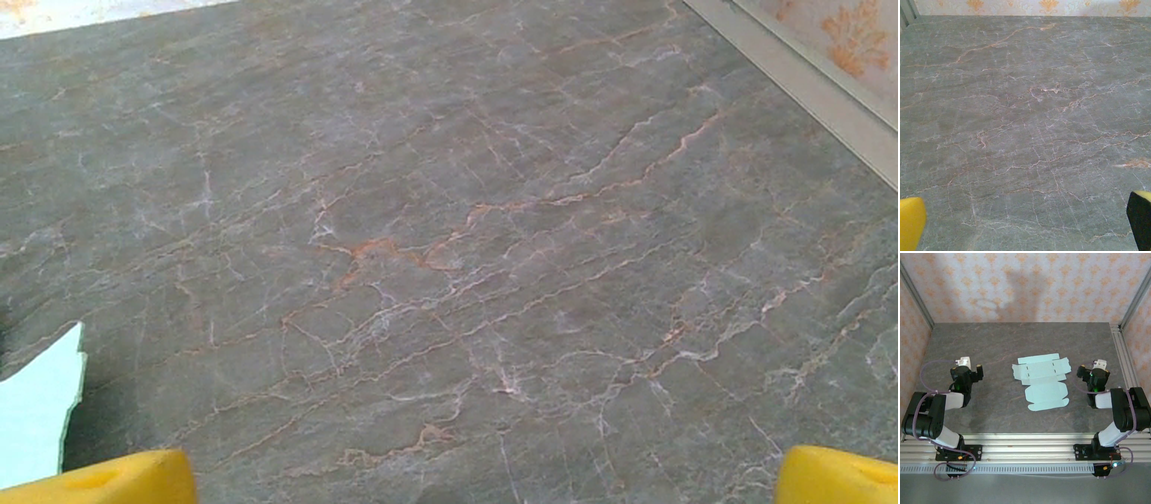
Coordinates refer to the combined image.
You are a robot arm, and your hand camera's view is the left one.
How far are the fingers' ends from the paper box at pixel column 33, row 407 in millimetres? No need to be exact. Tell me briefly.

I estimate 158 mm.

